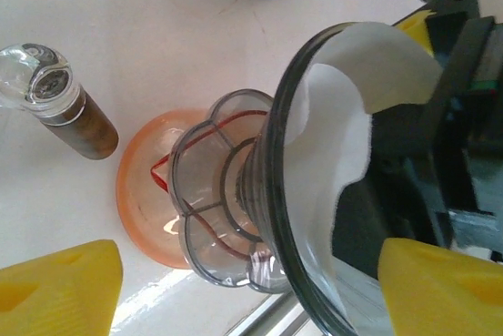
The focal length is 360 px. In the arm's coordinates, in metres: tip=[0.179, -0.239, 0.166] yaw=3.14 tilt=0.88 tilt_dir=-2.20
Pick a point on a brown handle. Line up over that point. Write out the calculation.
Brown handle: pixel (88, 129)
Going straight down, the gripper lands at: (105, 229)
Offset right in the picture ≈ -0.028 m
Offset up in the picture ≈ 0.045 m
Picture right, in the arm's axes = (cos(yaw), sin(yaw)) = (cos(3.14), sin(3.14)) = (-1.000, 0.002)
Picture up, in the arm's axes = (-sin(yaw), cos(yaw)) = (-0.002, -1.000)
Move = offset right * picture right + offset up * picture up = -0.028 * (-1.000, 0.002) + 0.045 * (-0.002, -1.000) = (0.028, -0.045) m
New position = tip + move = (0.179, -0.239) + (0.028, -0.045) = (0.207, -0.284) m
Length of the move = sqrt(0.028^2 + (-0.045)^2) = 0.053 m
Lined up before the move (within 0.02 m)? 0.053 >= 0.02, so no
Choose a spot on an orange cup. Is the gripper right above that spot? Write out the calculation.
Orange cup: pixel (139, 198)
Going straight down, the gripper lands at: (105, 229)
Offset right in the picture ≈ 0.018 m
Offset up in the picture ≈ 0.019 m
Picture right, in the arm's axes = (cos(yaw), sin(yaw)) = (cos(3.14), sin(3.14)) = (-1.000, 0.002)
Picture up, in the arm's axes = (-sin(yaw), cos(yaw)) = (-0.002, -1.000)
Move = offset right * picture right + offset up * picture up = 0.018 * (-1.000, 0.002) + 0.019 * (-0.002, -1.000) = (-0.018, -0.019) m
New position = tip + move = (0.179, -0.239) + (-0.018, -0.019) = (0.161, -0.258) m
Length of the move = sqrt((-0.018)^2 + (-0.019)^2) = 0.026 m
Lined up (within 0.02 m)? 0.026 >= 0.02, so no
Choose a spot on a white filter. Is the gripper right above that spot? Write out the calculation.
White filter: pixel (330, 135)
Going straight down, the gripper lands at: (105, 229)
Offset right in the picture ≈ 0.028 m
Offset up in the picture ≈ 0.035 m
Picture right, in the arm's axes = (cos(yaw), sin(yaw)) = (cos(3.14), sin(3.14)) = (-1.000, 0.002)
Picture up, in the arm's axes = (-sin(yaw), cos(yaw)) = (-0.002, -1.000)
Move = offset right * picture right + offset up * picture up = 0.028 * (-1.000, 0.002) + 0.035 * (-0.002, -1.000) = (-0.028, -0.035) m
New position = tip + move = (0.179, -0.239) + (-0.028, -0.035) = (0.151, -0.274) m
Length of the move = sqrt((-0.028)^2 + (-0.035)^2) = 0.045 m
Lined up (within 0.02 m)? 0.045 >= 0.02, so no
